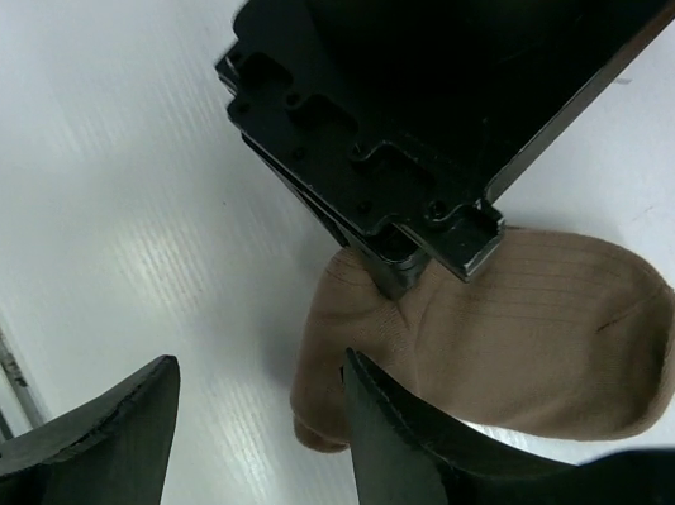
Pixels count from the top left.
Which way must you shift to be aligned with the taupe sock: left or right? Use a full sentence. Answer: To reach the taupe sock, the hand has to go right.
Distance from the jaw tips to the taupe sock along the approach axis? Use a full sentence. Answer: In the pointing direction, the distance still to close between the jaws and the taupe sock is 2.4 centimetres.
